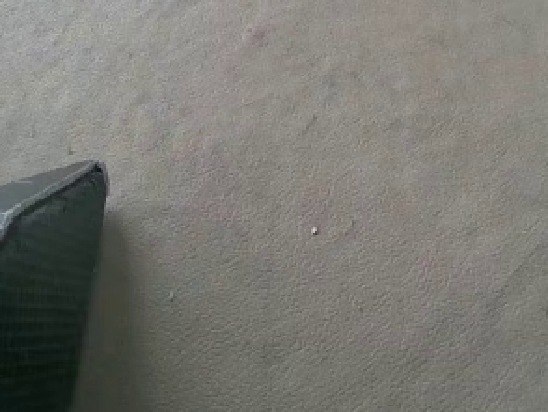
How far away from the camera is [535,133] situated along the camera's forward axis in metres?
0.114

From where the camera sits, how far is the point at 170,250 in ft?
0.340

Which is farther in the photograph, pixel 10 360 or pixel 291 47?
pixel 291 47

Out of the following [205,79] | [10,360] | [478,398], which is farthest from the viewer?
[205,79]

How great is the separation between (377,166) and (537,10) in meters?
0.048

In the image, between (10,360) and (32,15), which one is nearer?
(10,360)

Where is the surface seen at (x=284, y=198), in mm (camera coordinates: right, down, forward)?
(2, -1, 108)

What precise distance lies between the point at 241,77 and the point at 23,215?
0.053 meters

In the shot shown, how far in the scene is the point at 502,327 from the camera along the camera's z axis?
0.097m

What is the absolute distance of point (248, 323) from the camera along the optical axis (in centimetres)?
9.8

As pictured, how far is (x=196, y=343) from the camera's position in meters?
0.097

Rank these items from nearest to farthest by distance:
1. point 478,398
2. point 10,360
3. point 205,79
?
point 10,360 < point 478,398 < point 205,79

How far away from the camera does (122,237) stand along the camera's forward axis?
105mm

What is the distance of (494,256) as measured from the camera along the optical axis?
4.03 inches

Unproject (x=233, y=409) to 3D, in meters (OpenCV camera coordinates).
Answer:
(-0.005, 0.025, 0.092)

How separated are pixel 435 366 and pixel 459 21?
0.064m

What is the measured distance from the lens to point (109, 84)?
11.9cm

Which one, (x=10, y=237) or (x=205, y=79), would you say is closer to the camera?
(x=10, y=237)

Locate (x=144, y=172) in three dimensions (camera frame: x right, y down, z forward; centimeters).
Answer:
(-1.9, -0.5, 11.0)

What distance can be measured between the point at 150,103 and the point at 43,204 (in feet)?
0.135

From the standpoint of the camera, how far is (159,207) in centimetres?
10.7

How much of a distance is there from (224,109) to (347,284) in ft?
0.116
